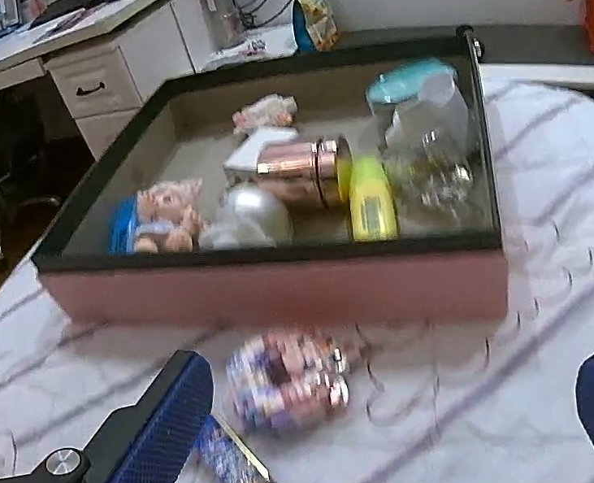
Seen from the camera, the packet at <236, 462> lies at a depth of 20.4cm.
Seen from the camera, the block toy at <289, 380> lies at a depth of 22.0cm.
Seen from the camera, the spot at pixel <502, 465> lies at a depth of 17.7cm.
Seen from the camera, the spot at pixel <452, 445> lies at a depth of 19.2cm.
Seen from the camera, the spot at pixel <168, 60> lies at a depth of 129.9cm.
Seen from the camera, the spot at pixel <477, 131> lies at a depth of 31.3cm.
